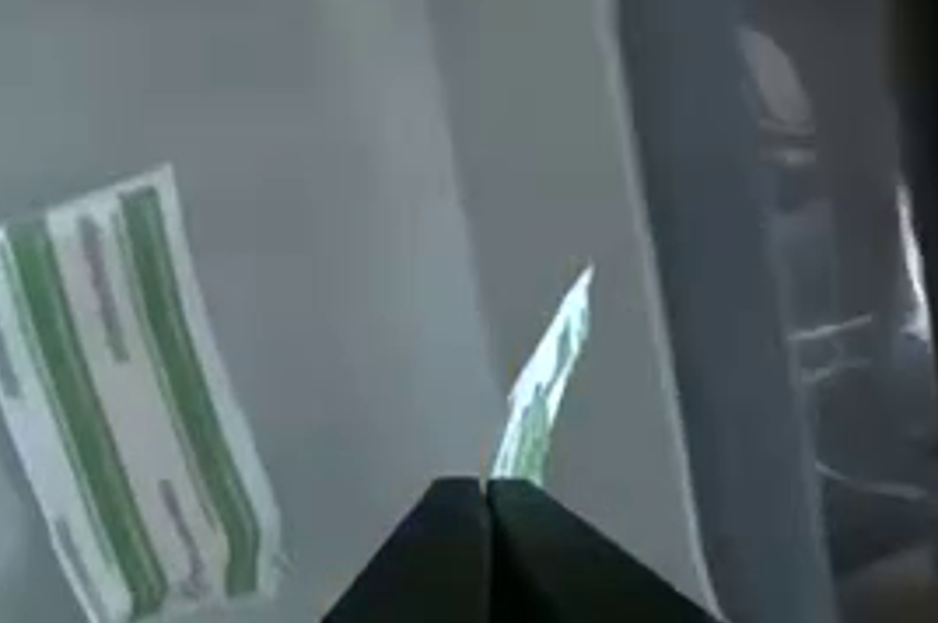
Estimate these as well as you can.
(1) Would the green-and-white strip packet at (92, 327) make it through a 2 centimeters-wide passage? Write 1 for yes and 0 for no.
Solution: 0
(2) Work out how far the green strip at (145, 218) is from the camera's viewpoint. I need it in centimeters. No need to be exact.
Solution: approximately 20 centimeters
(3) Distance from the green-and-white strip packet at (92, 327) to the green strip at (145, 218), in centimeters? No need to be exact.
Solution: approximately 2 centimeters
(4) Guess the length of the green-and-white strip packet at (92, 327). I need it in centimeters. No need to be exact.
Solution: approximately 8 centimeters
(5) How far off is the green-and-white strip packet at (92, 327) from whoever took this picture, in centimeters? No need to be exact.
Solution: approximately 20 centimeters
